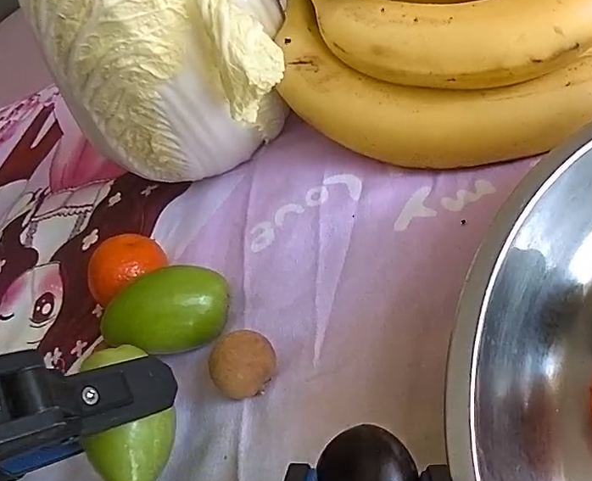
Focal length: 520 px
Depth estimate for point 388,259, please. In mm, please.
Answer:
It's roughly 204mm from the lens.
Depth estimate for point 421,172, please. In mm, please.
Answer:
It's roughly 227mm from the lens.
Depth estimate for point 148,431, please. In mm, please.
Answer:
It's roughly 161mm from the lens.
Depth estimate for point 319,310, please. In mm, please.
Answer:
It's roughly 203mm from the lens.
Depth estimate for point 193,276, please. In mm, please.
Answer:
It's roughly 210mm from the lens.
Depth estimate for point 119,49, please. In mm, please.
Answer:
It's roughly 189mm from the lens.
